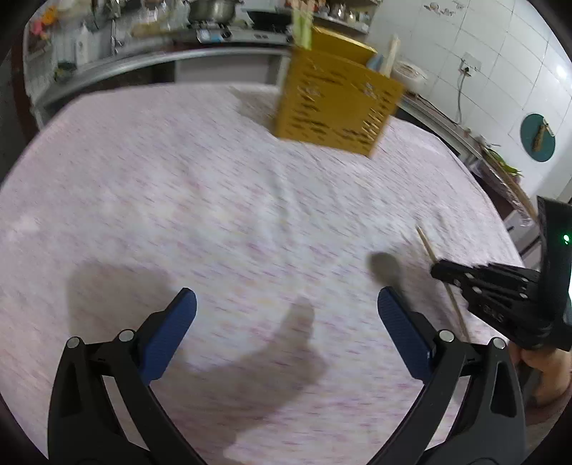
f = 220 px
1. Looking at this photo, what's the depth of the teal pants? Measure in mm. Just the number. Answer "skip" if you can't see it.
skip
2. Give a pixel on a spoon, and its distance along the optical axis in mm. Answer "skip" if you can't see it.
column 386, row 267, 192 millimeters
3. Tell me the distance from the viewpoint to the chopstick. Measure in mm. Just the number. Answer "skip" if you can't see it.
229
